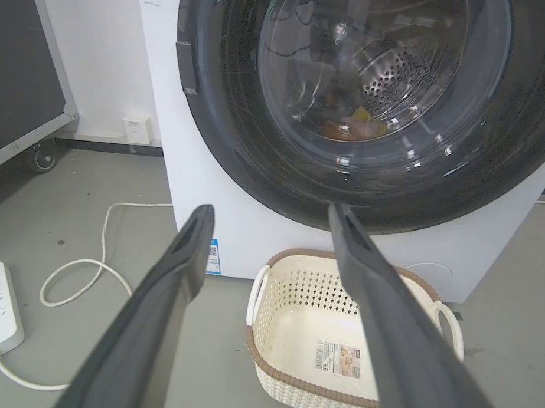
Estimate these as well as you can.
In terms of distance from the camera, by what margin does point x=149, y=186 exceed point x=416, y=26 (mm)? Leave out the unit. 625
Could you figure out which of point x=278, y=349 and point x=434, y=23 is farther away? point x=278, y=349
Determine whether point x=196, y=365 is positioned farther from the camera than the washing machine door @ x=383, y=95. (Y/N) Y
